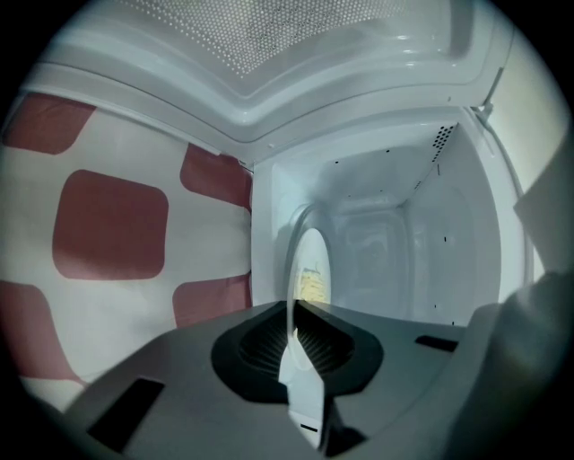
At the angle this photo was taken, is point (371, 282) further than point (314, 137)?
Yes

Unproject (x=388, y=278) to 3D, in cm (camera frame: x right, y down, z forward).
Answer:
(23.2, 10.5, 26.4)

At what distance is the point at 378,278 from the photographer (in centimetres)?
27.8

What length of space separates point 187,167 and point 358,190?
0.853 ft

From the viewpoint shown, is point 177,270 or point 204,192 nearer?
point 177,270

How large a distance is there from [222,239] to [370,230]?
31.3cm

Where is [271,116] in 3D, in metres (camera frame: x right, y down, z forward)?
(-0.012, -0.083, 0.078)

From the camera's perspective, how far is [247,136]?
9.5 cm

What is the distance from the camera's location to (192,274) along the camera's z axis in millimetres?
96

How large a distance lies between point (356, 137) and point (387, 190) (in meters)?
0.18

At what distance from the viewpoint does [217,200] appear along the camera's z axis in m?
0.12

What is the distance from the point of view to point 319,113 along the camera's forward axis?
7.6 cm

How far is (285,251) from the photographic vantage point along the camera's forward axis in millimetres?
128

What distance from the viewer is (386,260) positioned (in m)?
0.27

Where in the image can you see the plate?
[314,256]

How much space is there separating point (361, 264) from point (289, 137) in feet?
1.03

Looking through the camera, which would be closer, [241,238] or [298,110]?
[298,110]

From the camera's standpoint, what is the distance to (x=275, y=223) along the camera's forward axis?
0.12 meters
